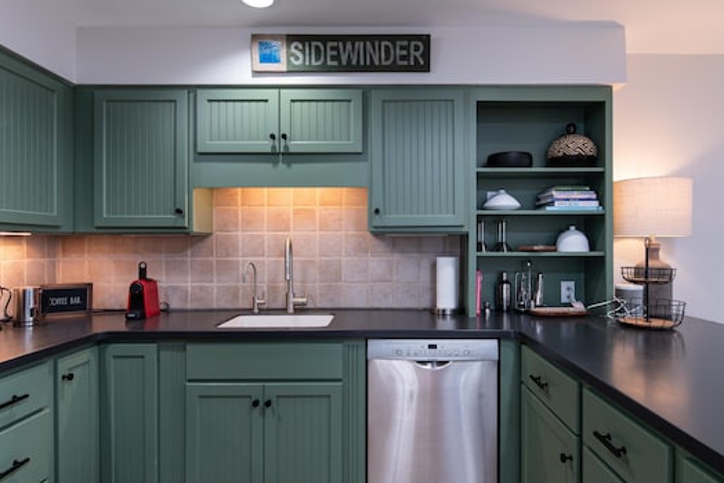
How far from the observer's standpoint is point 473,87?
241cm

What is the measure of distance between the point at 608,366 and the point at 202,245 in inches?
87.3

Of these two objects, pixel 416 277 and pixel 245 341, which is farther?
pixel 416 277

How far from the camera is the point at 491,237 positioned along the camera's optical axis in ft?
8.87

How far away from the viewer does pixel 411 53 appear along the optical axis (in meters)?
2.37

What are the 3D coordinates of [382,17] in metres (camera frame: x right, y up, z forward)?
(0.10, 1.14, 2.31)

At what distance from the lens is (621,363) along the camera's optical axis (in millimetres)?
1479

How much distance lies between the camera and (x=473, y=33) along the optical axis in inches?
93.6

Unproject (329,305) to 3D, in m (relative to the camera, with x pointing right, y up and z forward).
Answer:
(-0.19, -0.38, 2.76)

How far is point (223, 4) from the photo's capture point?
7.18ft

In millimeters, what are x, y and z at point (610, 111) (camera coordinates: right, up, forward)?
(1335, 699, 2411)

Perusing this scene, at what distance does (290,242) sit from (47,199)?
1224mm

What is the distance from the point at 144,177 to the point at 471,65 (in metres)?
1.84

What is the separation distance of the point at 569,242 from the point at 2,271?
117 inches

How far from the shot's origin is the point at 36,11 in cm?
217

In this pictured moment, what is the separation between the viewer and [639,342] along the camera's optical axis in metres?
1.79

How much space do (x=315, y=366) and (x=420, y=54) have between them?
1.66 m

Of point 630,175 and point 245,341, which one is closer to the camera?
point 245,341

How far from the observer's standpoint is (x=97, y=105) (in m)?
2.44

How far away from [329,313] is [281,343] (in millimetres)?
564

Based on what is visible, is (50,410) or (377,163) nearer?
(50,410)
